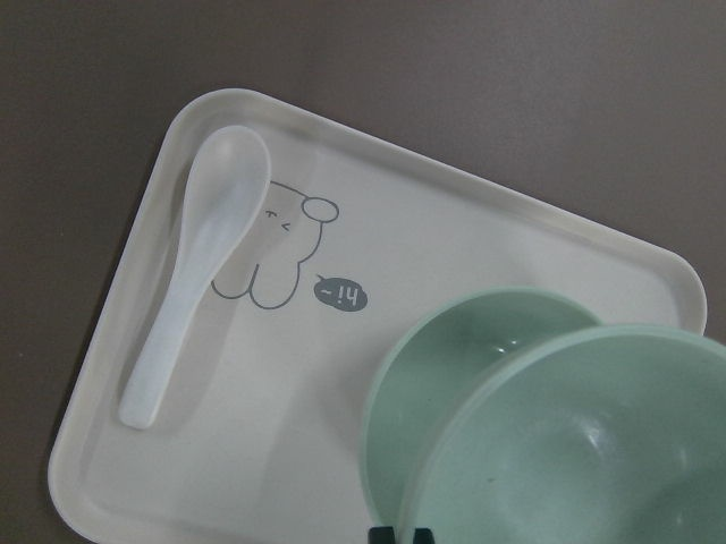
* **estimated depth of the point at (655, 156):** 30.9 cm
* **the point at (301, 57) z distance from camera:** 27.0 cm
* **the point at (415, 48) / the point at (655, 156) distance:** 15.5 cm
